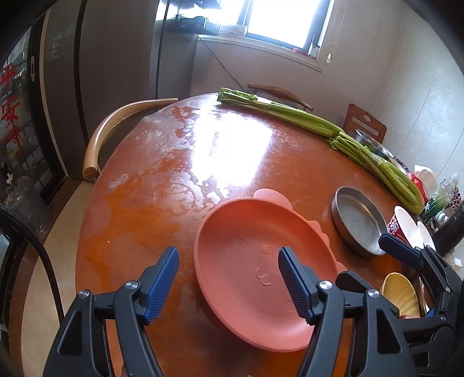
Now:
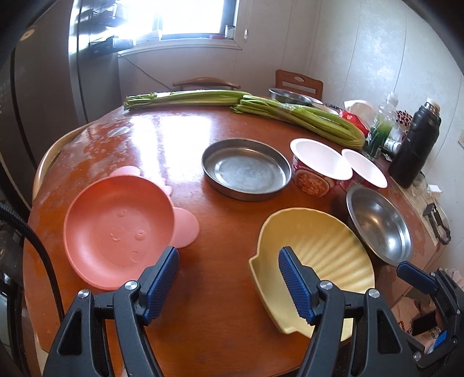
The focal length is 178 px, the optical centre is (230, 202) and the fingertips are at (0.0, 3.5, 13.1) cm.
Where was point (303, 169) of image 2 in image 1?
[400, 238]
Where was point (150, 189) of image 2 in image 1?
[303, 230]
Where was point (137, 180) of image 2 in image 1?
[290, 215]
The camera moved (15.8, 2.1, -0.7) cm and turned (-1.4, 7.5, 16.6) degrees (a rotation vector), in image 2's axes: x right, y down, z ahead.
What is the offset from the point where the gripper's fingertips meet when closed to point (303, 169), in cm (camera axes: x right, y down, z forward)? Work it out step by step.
Match in image 1: (400, 238)
Lens distortion: too large to triangulate
Estimated depth ≈ 23.5 cm
Right of the camera ≈ 10.3 cm
Down from the camera ≈ -4.7 cm
From the fingertips = (right, down, depth) - fingertips = (10.3, -4.7, 23.5) - (0.0, 3.5, 13.1) = (10.3, -8.2, 10.4) cm
Would the fingertips close on that exact spot? no
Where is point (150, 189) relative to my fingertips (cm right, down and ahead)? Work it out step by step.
Match in image 1: (303, 230)
Lens distortion: too large to triangulate
Estimated depth ≈ 19.6 cm
Right of the camera ≈ -9.4 cm
Down from the camera ≈ -1.5 cm
From the fingertips = (right, down, depth) - fingertips = (-9.4, -1.5, 19.6) - (0.0, 3.5, 13.1) = (-9.4, -5.0, 6.5) cm
Would the fingertips close on that exact spot? no
